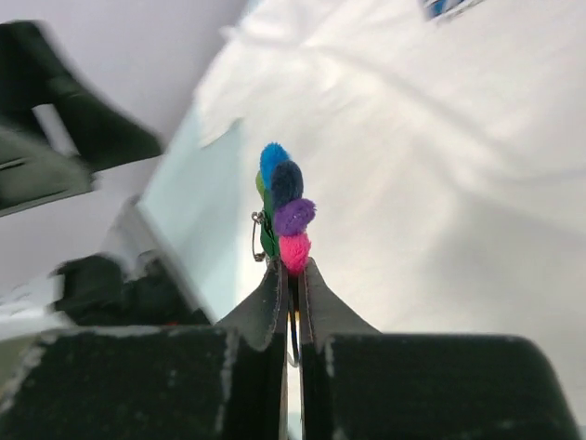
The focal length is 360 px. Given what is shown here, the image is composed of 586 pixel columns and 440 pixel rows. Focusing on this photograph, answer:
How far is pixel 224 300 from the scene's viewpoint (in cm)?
46.6

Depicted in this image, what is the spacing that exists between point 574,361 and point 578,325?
2.3 centimetres

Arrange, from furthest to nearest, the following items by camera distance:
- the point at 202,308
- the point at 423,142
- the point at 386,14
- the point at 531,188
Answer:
the point at 202,308, the point at 386,14, the point at 423,142, the point at 531,188

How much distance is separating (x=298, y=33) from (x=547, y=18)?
0.321m

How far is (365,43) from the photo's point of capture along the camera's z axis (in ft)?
1.407

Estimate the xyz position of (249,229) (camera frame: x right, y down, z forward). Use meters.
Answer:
(-0.056, 0.012, 0.469)

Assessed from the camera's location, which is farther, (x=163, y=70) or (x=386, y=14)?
(x=163, y=70)

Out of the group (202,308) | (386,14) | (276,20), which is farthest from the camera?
(276,20)

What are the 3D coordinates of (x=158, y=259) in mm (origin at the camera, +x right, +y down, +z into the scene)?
(-220, 64, 594)

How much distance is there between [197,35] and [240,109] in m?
0.215

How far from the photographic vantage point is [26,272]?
708mm

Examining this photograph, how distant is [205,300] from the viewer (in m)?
0.493

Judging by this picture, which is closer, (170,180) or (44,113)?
(44,113)

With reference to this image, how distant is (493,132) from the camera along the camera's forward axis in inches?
11.84

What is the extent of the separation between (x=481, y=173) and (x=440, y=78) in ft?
0.365

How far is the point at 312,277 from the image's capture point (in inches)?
4.59

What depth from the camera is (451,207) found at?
0.307m

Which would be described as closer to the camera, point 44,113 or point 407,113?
point 44,113

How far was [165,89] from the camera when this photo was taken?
0.681 metres

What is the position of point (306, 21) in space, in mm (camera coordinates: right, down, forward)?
(19, -283, 519)

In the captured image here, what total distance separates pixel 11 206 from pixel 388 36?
0.390 m

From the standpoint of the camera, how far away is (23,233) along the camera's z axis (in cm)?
67.0

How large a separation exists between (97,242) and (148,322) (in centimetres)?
36.6
